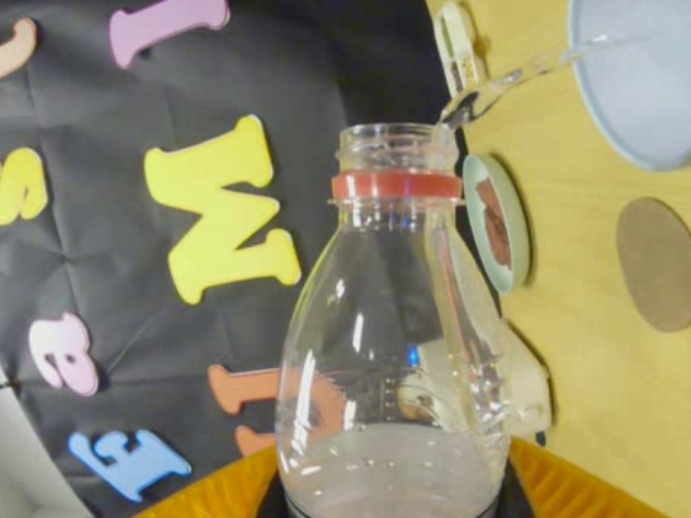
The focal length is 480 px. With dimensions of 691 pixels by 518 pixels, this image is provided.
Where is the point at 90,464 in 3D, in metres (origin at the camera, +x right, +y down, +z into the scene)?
(-0.770, 0.695, 1.145)

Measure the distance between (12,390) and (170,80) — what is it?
1152 mm

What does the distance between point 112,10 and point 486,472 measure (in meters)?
1.182

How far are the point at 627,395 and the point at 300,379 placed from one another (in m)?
0.383

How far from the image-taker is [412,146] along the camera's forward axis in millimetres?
101

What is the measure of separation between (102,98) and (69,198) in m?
0.275

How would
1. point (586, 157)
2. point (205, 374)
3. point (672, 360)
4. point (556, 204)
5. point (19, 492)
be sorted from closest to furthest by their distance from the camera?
point (672, 360) < point (586, 157) < point (556, 204) < point (205, 374) < point (19, 492)

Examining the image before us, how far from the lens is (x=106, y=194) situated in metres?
0.954

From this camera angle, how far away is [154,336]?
1.005 meters

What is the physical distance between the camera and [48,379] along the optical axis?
1104 mm

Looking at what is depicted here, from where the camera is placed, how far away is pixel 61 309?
1044mm

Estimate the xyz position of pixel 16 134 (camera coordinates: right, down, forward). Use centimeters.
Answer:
(-85.2, -35.8, 97.1)

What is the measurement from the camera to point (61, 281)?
1026 mm

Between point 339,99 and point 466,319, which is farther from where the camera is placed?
point 339,99

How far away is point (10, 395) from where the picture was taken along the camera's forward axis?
1.178 m

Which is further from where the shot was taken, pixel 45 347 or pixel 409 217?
pixel 45 347

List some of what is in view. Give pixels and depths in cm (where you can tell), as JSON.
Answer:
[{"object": "round brown coaster", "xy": [659, 264], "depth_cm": 28.0}, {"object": "green-rimmed disc", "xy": [496, 221]}]

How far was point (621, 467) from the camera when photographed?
379 millimetres
